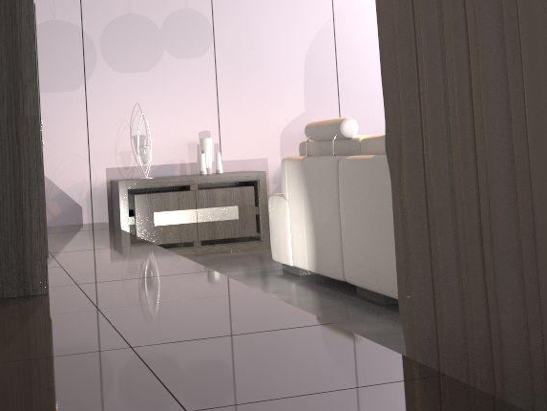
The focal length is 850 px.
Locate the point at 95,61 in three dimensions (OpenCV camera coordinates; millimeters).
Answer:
(-1297, -1046, 6044)

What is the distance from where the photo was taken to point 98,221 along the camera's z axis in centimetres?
611

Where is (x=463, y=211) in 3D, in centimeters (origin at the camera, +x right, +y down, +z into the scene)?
(39, 1, 179)

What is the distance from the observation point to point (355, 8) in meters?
6.73

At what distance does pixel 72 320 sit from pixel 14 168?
0.65 m

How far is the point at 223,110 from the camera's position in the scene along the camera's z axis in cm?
640

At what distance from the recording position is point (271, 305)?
2386 mm

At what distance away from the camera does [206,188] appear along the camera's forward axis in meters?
6.06

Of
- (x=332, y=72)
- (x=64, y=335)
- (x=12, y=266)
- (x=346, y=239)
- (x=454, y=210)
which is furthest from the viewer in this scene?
(x=332, y=72)

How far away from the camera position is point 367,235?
3.85 metres

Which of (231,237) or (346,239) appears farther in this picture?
(231,237)

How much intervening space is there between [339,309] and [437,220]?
2.00 metres

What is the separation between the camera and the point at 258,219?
6.15 m

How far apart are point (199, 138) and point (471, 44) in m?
4.74

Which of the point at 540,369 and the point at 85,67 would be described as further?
the point at 85,67

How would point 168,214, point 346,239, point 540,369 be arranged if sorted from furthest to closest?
point 168,214 > point 346,239 > point 540,369

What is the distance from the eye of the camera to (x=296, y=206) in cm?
463

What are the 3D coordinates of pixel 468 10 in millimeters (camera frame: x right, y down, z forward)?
(389, -391, 1702)

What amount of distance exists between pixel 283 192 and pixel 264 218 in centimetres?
127

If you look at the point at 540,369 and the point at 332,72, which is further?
the point at 332,72

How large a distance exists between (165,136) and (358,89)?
5.33 feet

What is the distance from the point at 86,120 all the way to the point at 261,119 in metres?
1.35

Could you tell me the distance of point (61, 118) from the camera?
598cm
